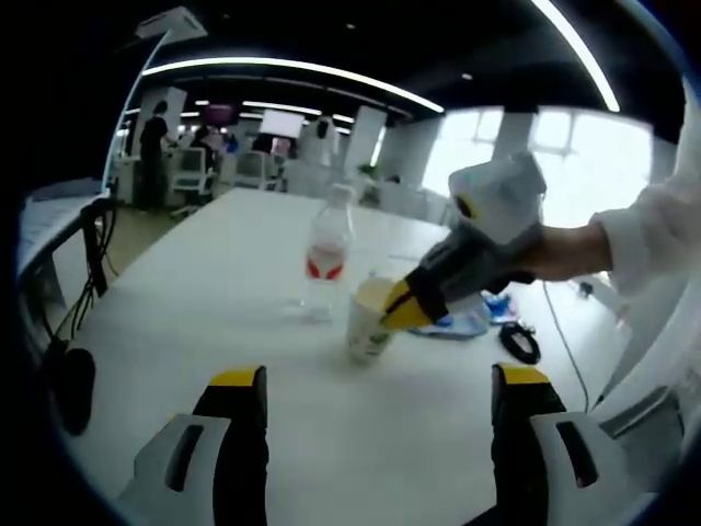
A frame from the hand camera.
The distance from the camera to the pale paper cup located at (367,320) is 23 centimeters.
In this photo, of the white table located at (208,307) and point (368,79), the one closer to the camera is the white table located at (208,307).
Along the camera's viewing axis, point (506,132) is 249 centimeters out.
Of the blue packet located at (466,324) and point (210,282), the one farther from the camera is the blue packet located at (466,324).
